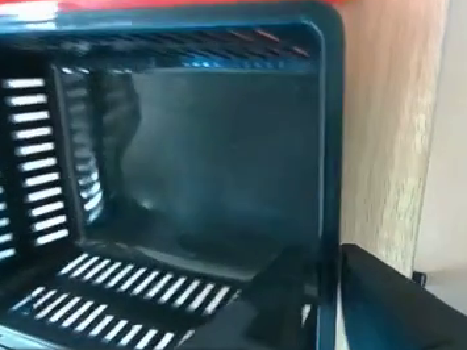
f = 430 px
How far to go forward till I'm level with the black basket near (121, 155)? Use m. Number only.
0.105
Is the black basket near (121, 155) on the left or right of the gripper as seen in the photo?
left
